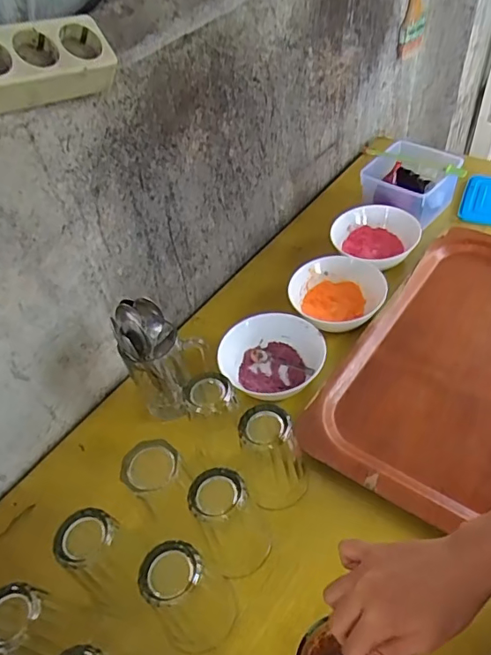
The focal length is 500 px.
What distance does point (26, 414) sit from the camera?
2.131 feet

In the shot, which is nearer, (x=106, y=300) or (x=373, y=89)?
(x=106, y=300)

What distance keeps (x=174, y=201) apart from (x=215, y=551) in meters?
0.458

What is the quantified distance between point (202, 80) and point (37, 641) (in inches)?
25.39

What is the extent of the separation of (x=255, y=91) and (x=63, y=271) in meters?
0.395

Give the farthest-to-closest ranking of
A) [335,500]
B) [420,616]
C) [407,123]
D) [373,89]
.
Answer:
1. [407,123]
2. [373,89]
3. [335,500]
4. [420,616]

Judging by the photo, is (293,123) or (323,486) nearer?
(323,486)

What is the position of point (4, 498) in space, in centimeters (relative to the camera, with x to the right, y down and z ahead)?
(-30.6, 21.9, 65.0)

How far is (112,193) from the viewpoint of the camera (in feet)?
2.043

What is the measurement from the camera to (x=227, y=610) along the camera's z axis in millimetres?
518

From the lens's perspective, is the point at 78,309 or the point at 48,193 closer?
the point at 48,193

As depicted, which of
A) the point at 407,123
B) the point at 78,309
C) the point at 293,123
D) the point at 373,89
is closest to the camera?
the point at 78,309

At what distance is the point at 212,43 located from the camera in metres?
0.658

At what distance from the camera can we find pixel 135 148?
62.5 centimetres

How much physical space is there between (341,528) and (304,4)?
744mm

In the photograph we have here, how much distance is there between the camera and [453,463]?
0.586 m

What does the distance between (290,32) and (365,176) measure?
0.830 ft

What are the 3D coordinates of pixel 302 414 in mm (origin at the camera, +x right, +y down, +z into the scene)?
(75, 114, 647)

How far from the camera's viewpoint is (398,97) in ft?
3.972

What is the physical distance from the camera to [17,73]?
45.6 centimetres

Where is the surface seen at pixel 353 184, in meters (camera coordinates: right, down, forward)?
(0.225, -0.294, 1.044)

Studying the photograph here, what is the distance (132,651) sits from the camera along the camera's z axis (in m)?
0.497

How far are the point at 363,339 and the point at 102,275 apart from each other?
366 mm
